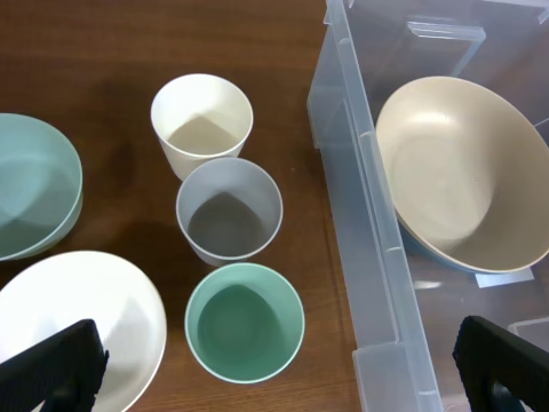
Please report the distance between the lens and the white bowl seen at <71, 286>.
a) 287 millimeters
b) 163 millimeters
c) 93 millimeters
a
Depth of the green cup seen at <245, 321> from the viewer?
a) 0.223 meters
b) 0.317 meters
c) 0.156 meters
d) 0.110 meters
b
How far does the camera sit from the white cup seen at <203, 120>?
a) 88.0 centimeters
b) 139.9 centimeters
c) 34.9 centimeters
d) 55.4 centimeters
c
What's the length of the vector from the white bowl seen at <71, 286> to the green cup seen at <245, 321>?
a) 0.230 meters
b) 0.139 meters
b
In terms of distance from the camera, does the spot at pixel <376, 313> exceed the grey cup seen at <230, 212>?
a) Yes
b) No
b
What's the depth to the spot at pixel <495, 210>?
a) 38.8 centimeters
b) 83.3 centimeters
a
